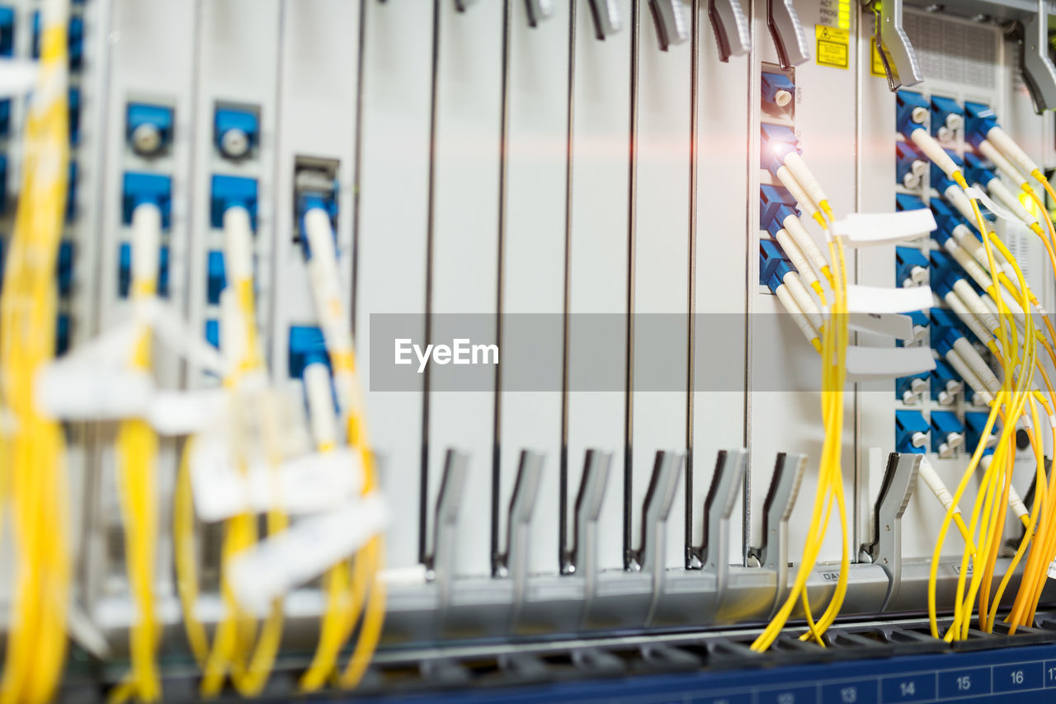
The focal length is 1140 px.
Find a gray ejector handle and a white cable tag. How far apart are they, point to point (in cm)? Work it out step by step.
Gray ejector handle: at (658, 519), depth ≈ 38.3 cm
White cable tag: at (271, 482), depth ≈ 32.6 cm
Difference across the image ≈ 11.9 cm
Depth difference = 38.3 − 32.6 = 5.7 cm
Total distance = √(difference across the image² + depth difference²) = √(11.9² + 5.7²) = 13.2 cm
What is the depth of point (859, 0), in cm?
46.0
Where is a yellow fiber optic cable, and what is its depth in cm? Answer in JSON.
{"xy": [360, 440], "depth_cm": 33.8}
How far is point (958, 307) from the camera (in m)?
0.452
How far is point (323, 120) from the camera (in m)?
0.376
